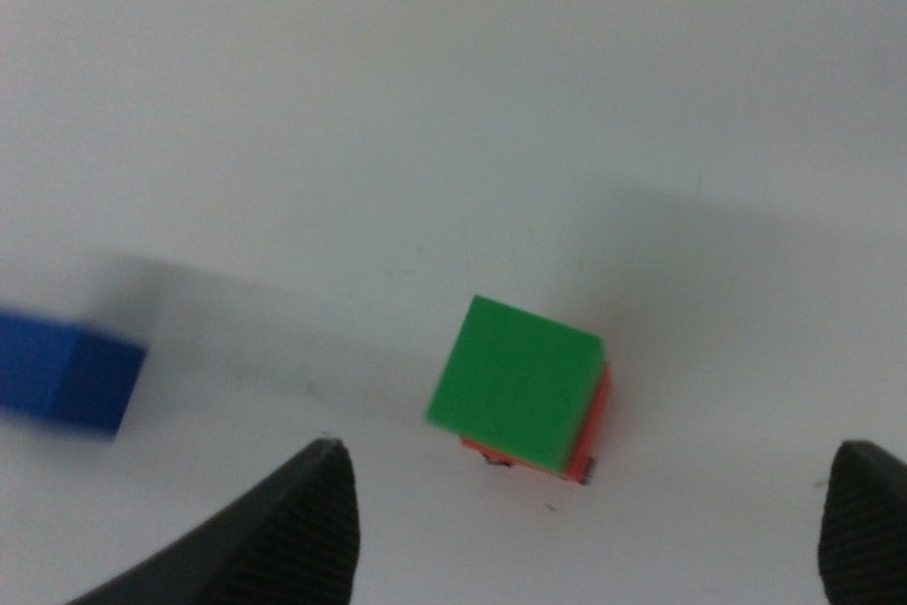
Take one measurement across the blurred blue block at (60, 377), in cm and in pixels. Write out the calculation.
Real size ≈ 4.6 cm
Opposite edges: (49, 422), (75, 324)
Size in pixels = sqrt((75 - 49)^2 + (422 - 324)^2) = 101 px
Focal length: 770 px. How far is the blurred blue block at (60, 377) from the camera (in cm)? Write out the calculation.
Distance from the camera = focal length * real size / size in pixels = 770 * 4.6 / 101 = 35.1 cm
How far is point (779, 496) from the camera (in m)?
0.353
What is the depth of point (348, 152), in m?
0.420
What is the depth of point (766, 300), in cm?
37.7
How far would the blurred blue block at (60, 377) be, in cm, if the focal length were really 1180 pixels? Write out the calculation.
Distance from the camera = focal length * real size / size in pixels = 1180 * 4.6 / 101 = 53.7 cm
